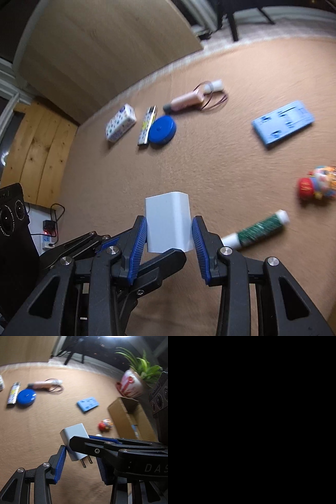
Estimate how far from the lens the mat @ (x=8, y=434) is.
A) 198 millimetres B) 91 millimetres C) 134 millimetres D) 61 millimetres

C

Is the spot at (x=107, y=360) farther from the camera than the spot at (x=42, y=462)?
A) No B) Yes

B

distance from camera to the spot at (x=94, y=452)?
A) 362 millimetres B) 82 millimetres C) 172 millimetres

B

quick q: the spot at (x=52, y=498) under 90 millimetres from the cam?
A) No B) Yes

A

